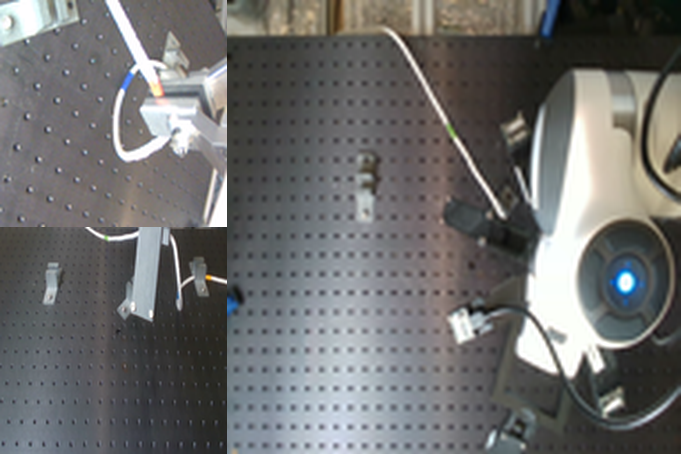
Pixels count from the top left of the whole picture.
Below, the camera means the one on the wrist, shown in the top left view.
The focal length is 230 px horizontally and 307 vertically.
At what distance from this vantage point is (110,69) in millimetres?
282

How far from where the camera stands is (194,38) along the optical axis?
40.3 centimetres

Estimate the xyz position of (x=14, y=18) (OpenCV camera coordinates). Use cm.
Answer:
(-9.4, -6.8, 20.3)

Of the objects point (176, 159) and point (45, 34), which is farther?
point (176, 159)

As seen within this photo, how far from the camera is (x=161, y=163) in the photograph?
0.35m

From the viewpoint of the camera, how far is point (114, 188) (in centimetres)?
29.1

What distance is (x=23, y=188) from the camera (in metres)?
0.22

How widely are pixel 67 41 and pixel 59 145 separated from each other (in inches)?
3.34

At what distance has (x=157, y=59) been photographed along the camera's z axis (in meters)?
0.34

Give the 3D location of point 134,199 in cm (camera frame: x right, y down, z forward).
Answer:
(3.0, 8.9, 31.5)

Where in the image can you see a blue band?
[130, 79]

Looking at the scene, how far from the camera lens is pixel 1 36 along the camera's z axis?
19.7 centimetres

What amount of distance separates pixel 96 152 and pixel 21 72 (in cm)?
11.2

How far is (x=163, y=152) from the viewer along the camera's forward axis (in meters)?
0.35

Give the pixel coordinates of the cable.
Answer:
[121,16]

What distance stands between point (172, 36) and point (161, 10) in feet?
0.12

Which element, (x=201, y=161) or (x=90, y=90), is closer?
(x=90, y=90)

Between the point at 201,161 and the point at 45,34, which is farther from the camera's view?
the point at 201,161

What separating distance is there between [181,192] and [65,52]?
26.9 cm
